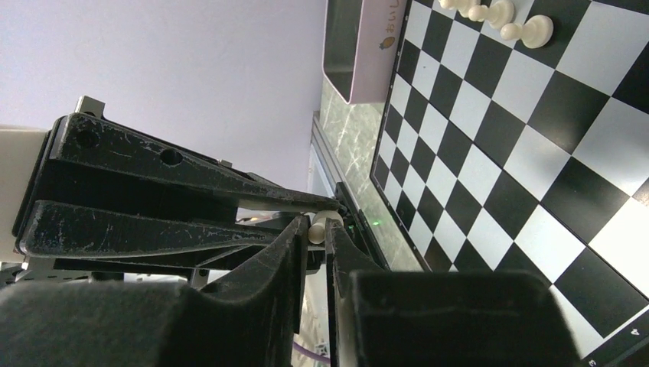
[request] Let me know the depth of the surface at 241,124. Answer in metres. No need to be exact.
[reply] 0.67m
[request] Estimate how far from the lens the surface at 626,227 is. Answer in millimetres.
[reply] 144mm
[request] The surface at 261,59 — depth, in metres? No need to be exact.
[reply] 0.59m
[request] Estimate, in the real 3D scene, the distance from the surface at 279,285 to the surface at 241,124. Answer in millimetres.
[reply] 636mm
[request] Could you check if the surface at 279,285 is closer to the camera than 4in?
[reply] yes
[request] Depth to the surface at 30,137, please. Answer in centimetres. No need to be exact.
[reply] 14cm
